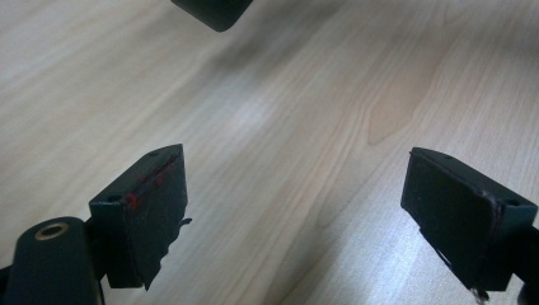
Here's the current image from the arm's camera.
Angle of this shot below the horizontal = 64°
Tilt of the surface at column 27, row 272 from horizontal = 41°
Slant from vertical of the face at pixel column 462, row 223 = 4°
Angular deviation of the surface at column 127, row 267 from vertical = 48°
